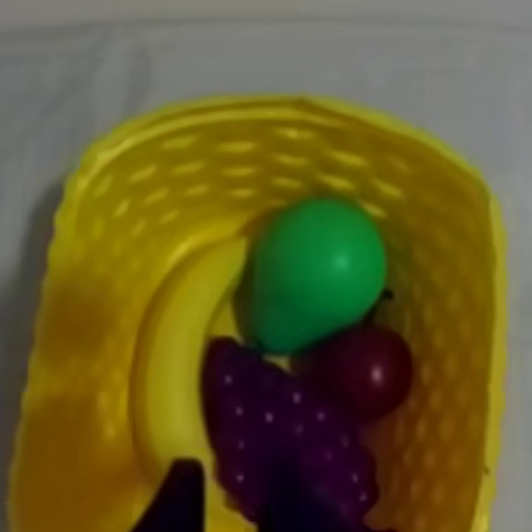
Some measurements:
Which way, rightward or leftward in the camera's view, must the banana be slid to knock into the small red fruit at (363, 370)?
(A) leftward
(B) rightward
B
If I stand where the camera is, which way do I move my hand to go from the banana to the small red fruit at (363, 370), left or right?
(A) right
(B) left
A
